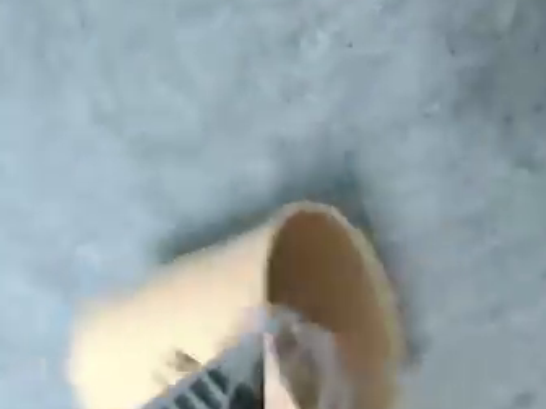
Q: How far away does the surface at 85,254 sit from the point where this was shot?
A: Approximately 29.5 centimeters
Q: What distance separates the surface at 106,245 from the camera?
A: Approximately 29.0 centimeters
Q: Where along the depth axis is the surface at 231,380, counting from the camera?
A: Approximately 11.1 centimeters
